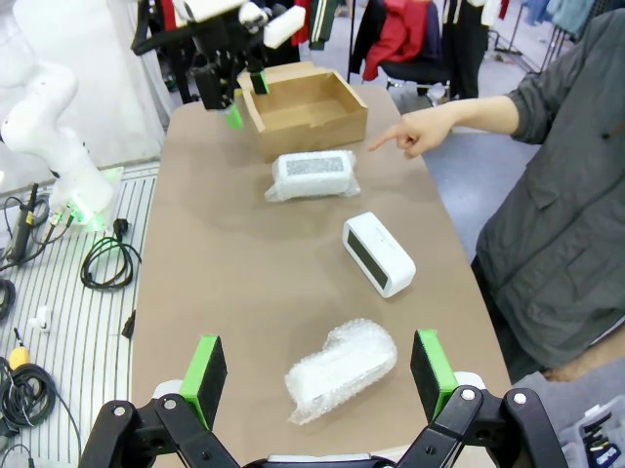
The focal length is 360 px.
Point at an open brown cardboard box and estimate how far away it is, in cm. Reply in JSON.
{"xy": [303, 108], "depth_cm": 87.3}
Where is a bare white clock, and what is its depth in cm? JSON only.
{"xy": [379, 253], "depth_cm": 53.8}
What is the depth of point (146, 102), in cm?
181.9
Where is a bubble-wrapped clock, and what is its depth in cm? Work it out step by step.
Location: (313, 175)
Opposite edges: (274, 178), (354, 172)
Span in the image = √((354 - 274)² + (178 - 172)²) = 80 px
Physical span ≈ 15.2 cm
Distance from the camera = focal length · physical span / span in the image = 360 · 15.2 / 80 = 68.4 cm
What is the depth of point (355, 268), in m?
0.605
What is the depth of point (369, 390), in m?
0.483
